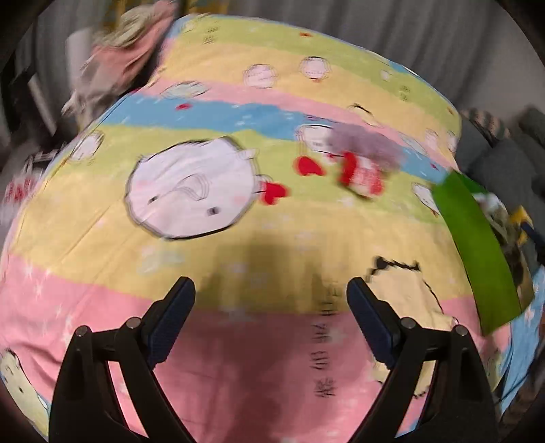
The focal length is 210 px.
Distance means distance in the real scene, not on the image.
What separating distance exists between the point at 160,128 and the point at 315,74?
15.60 inches

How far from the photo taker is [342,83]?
17.14 inches

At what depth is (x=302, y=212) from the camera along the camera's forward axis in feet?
0.68

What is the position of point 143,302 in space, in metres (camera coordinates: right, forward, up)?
(-0.093, 0.122, -0.057)

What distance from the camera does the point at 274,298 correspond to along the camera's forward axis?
0.488 ft

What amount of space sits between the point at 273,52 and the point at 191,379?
591mm

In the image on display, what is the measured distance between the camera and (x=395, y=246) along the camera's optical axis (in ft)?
0.66

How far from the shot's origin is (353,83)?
438mm

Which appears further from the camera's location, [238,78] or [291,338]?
[238,78]

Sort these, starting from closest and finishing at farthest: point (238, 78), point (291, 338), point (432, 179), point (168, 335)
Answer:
point (168, 335) < point (291, 338) < point (432, 179) < point (238, 78)

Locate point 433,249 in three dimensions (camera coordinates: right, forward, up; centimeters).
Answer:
(20.9, 21.2, -3.4)

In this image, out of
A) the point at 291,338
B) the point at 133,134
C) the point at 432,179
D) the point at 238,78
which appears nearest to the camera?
the point at 291,338

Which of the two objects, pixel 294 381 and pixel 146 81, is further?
pixel 146 81

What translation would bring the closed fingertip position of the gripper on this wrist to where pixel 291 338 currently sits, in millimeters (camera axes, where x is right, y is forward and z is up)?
(13, 0, -46)

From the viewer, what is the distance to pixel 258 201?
20.5 cm

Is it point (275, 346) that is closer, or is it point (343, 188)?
point (275, 346)

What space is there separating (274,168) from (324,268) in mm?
130

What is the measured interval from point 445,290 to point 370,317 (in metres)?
0.19

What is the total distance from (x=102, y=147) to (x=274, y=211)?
254 mm

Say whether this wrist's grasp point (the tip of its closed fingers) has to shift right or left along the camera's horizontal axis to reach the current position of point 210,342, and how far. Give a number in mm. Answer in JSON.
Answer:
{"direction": "left", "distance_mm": 41}

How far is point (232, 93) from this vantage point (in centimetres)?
36.5

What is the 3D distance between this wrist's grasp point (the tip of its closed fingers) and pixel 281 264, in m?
0.04

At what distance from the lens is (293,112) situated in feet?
1.15

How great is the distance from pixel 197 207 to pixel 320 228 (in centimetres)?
11.8

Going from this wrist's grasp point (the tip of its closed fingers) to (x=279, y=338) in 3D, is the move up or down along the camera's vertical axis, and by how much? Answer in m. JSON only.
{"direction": "down", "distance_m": 0.045}

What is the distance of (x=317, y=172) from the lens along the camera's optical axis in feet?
0.82

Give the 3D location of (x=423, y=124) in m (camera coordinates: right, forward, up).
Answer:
(0.484, 0.485, 0.316)
